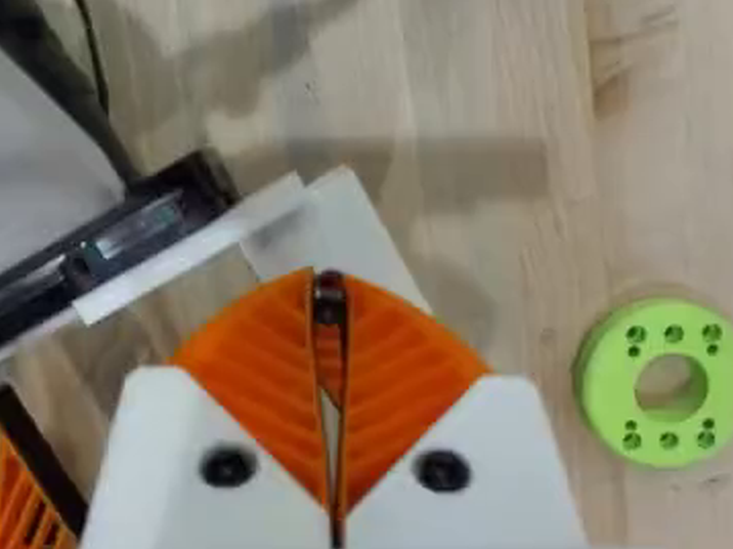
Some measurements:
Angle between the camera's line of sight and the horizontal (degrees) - 80°
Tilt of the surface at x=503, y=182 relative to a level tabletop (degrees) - 0°
